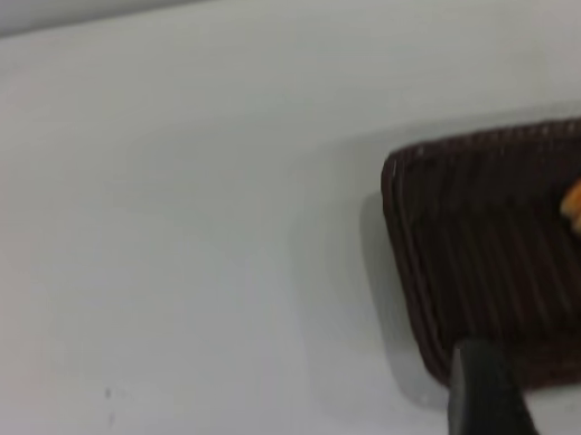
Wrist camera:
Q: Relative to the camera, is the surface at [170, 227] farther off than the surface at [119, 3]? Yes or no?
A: no
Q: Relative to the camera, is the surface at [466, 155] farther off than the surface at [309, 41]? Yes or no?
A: no
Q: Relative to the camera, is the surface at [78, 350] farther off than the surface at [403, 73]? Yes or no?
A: no
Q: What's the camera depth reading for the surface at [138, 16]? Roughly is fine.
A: roughly 701 millimetres
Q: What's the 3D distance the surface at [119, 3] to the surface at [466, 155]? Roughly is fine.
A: roughly 394 millimetres
